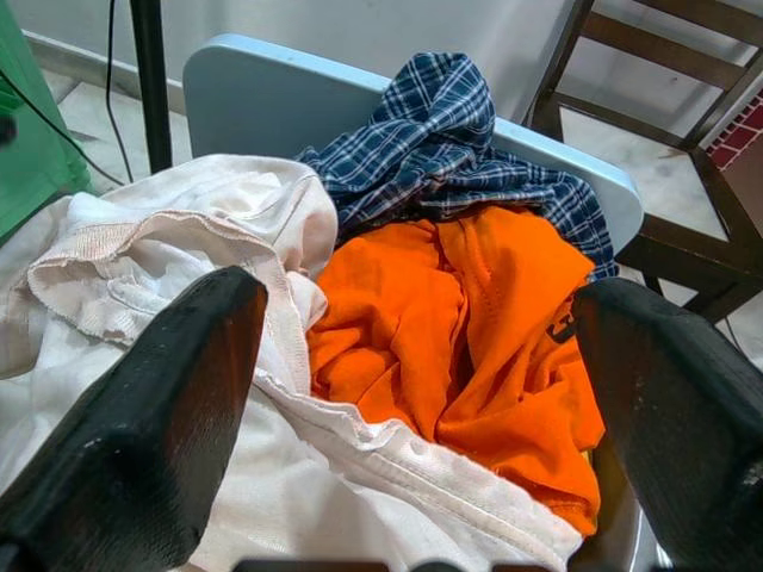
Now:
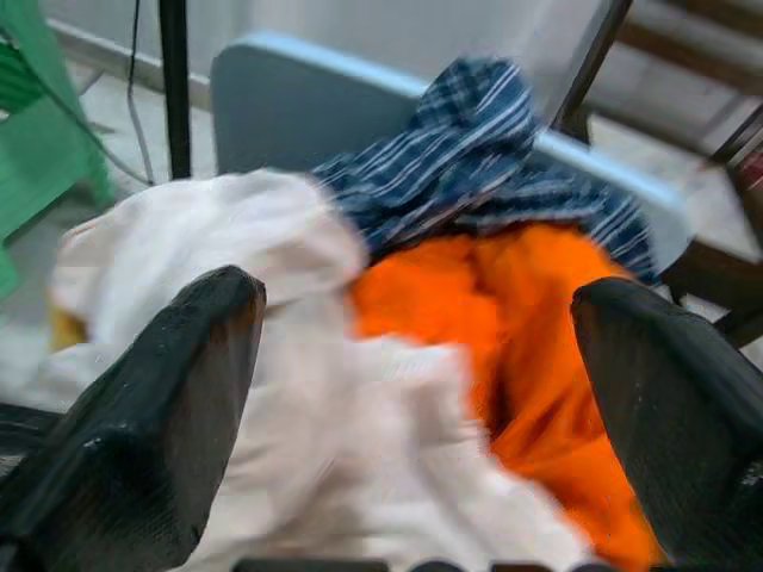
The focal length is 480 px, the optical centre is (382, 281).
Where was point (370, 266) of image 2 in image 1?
[336, 247]
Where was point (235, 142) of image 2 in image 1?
[210, 141]
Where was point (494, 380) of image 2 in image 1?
[453, 347]
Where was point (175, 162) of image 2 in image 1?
[155, 167]
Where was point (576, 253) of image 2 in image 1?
[532, 232]
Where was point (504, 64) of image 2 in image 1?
[461, 57]
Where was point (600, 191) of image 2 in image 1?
[555, 175]
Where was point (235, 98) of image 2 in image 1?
[208, 98]
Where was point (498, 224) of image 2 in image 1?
[458, 205]
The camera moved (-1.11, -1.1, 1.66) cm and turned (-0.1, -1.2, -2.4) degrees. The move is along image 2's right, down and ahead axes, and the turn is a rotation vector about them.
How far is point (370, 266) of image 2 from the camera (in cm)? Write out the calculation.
Same point in image 1: (336, 247)
Lens distortion: small
Corrected for the turn = (336, 247) rotated by (0.1, 1.2, 2.4) degrees = (348, 245)
Disparity in x = 348 - 370 = -22 px
Pixels from centre = 348 - 382 = -34 px
Depth = (focal length × move right - pixels from centre × move ahead) / disparity = (480 × (-1.11) - (-34) × 1.66) / (-22) = (-532.8 - (-56.44)) / (-22) = -476.36 / (-22) = 21.7 cm
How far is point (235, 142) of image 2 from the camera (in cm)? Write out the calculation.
Same point in image 1: (210, 141)
Lens distortion: small
Corrected for the turn = (210, 141) rotated by (0.1, 1.2, 2.4) degrees = (227, 134)
Disparity in x = 227 - 235 = -8 px, too small to triangulate
Estimated depth ≈ 37.7 cm
